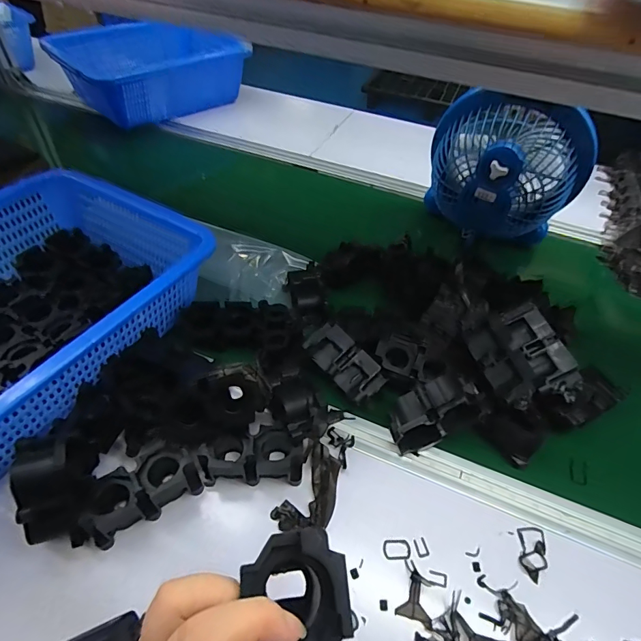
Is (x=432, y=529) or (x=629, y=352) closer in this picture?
(x=432, y=529)

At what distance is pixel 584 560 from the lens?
0.384m

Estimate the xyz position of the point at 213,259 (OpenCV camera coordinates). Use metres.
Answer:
(-0.162, -0.092, 0.621)

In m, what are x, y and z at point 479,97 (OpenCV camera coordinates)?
(0.227, -0.320, 0.588)

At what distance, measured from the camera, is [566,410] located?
44.7 cm

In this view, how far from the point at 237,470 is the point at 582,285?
2.983 ft

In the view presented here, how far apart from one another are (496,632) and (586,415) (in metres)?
0.238

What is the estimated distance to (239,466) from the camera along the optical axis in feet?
1.273

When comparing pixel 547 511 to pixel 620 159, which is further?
pixel 620 159

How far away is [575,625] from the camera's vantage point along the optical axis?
35.1cm

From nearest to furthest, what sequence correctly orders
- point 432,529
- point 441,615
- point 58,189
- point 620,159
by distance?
point 441,615, point 432,529, point 58,189, point 620,159

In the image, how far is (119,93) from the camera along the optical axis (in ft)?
2.764

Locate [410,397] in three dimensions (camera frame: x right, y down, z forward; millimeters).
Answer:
(97, 83, 443)

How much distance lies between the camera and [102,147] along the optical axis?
1084 mm

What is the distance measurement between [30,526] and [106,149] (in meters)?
1.012

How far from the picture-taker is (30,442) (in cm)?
34.1

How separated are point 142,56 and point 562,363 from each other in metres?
1.186

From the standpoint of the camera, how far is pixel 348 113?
102.8cm

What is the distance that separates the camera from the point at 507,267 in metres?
0.771

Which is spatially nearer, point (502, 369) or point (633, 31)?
point (633, 31)

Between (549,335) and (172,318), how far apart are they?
0.445 metres

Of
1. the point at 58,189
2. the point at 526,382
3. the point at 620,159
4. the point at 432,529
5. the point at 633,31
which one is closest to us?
the point at 633,31

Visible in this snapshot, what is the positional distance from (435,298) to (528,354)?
125mm
